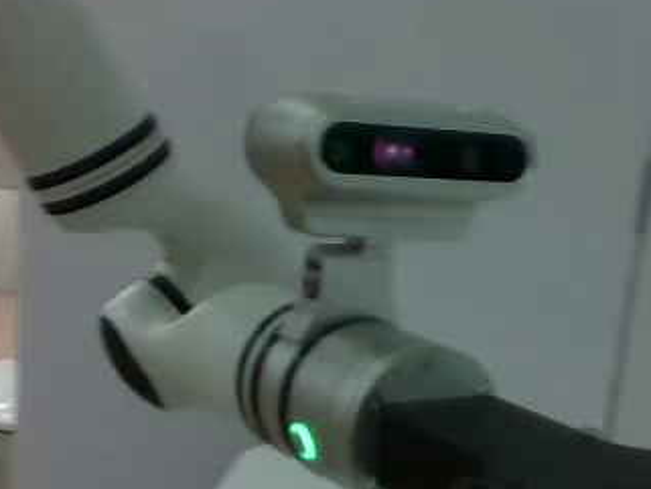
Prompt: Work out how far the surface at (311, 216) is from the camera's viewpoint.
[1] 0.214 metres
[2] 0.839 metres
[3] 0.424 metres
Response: 3

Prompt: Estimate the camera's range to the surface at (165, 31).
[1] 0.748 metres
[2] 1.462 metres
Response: 1

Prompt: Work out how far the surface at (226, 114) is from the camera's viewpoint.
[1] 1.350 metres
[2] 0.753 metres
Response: 2

